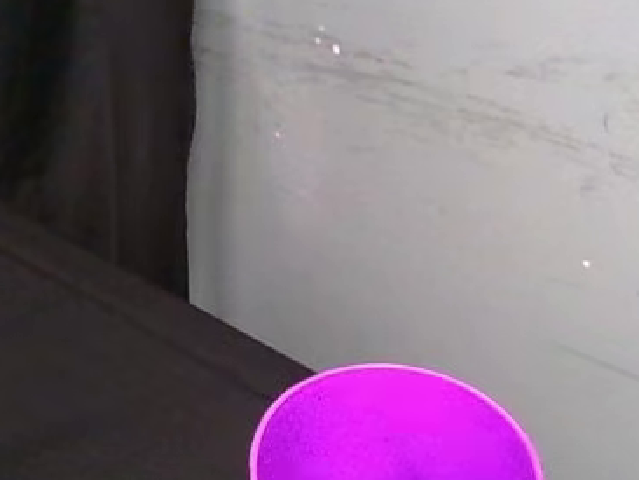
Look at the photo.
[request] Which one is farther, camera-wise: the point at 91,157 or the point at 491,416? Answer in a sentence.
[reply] Of the point at 91,157 and the point at 491,416, the more remote from the camera is the point at 91,157.
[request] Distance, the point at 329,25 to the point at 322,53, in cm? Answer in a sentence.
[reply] From the point at 329,25 to the point at 322,53 it is 3.1 centimetres.
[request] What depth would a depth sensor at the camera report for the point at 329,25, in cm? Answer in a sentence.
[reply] Along the camera's viewing axis, the point at 329,25 is 75.3 centimetres out.
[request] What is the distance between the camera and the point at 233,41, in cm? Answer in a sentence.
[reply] Along the camera's viewing axis, the point at 233,41 is 85.8 centimetres out.
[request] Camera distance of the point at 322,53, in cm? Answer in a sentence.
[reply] Along the camera's viewing axis, the point at 322,53 is 76.9 centimetres out.
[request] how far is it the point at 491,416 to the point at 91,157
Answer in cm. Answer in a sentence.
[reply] The point at 491,416 and the point at 91,157 sit about 78.3 centimetres from each other.
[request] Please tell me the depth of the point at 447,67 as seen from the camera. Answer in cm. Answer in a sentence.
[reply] The camera sees the point at 447,67 at a depth of 66.8 centimetres.
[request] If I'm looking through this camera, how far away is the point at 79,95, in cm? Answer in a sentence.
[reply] The point at 79,95 sits 82.2 centimetres from the camera.
